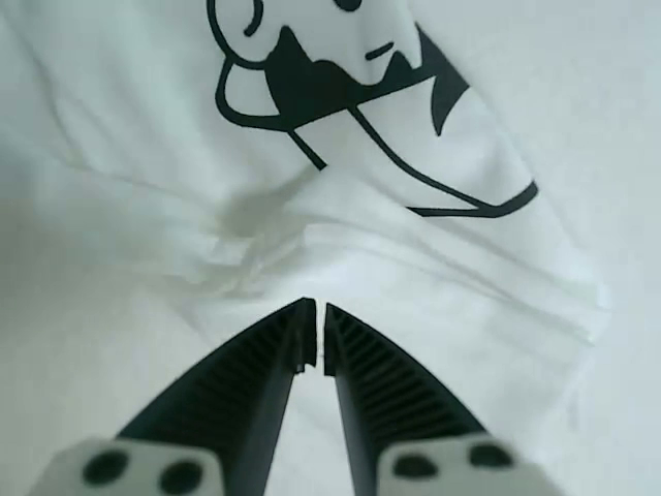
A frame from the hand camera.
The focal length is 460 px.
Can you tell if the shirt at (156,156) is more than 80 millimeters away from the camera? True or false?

True

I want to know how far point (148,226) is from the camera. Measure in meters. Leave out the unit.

0.162

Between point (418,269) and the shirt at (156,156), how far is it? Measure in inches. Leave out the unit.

4.0

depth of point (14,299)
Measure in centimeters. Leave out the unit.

16.4

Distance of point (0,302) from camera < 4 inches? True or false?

False

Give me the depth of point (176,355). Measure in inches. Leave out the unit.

6.9

